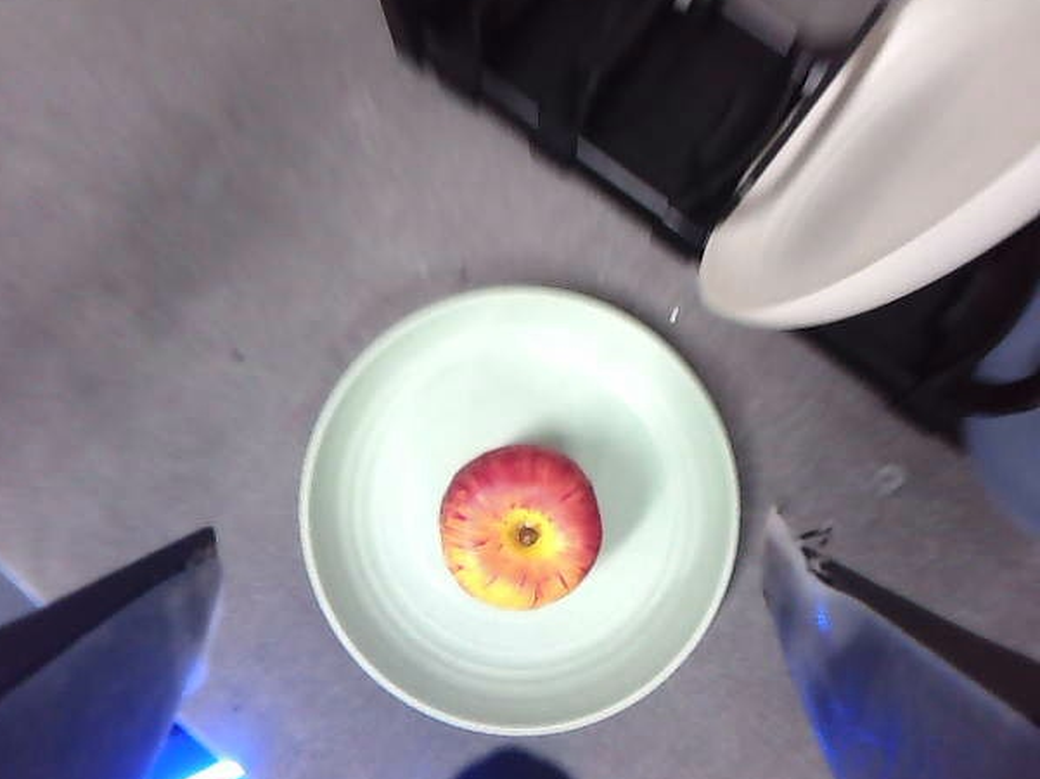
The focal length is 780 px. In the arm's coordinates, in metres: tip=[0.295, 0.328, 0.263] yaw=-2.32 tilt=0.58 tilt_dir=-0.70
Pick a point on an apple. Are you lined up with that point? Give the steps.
Apple: at (518, 508)
Where the gripper would land: (509, 557)
Offset right in the picture: about 0.004 m
Offset up in the picture: about 0.020 m
Picture right, in the arm's axes = (cos(yaw), sin(yaw)) = (cos(-2.32), sin(-2.32)) = (-0.681, -0.732)
Picture up, in the arm's axes = (-sin(yaw), cos(yaw)) = (0.732, -0.681)
Move = offset right * picture right + offset up * picture up = 0.004 * (-0.681, -0.732) + 0.020 * (0.732, -0.681) = (0.012, -0.017) m
Goal = tip + move = (0.295, 0.328) + (0.012, -0.017) = (0.307, 0.311) m
Length of the move = sqrt(0.012^2 + (-0.017)^2) = 0.021 m
Lined up (within 0.02 m)? 0.021 >= 0.02, so no
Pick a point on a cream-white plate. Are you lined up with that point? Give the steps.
Cream-white plate: at (495, 367)
Where the gripper would land: (509, 557)
Offset right in the picture: about -0.009 m
Offset up in the picture: about 0.092 m
Picture right, in the arm's axes = (cos(yaw), sin(yaw)) = (cos(-2.32), sin(-2.32)) = (-0.681, -0.732)
Picture up, in the arm's axes = (-sin(yaw), cos(yaw)) = (0.732, -0.681)
Move = offset right * picture right + offset up * picture up = -0.009 * (-0.681, -0.732) + 0.092 * (0.732, -0.681) = (0.073, -0.056) m
Goal = tip + move = (0.295, 0.328) + (0.073, -0.056) = (0.368, 0.272) m
Length of the move = sqrt(0.073^2 + (-0.056)^2) = 0.092 m
Lined up (within 0.02 m)? 0.092 >= 0.02, so no
